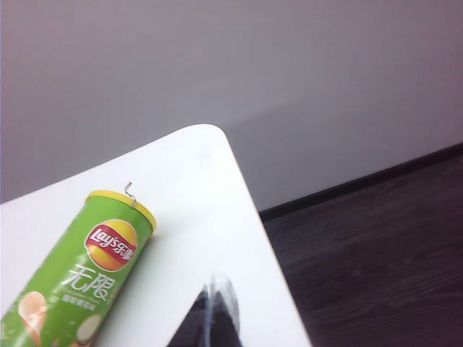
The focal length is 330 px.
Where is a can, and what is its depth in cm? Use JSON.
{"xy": [61, 307], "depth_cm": 24.3}
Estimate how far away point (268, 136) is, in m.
0.947
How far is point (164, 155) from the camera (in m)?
0.445
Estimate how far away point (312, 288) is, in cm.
101.0
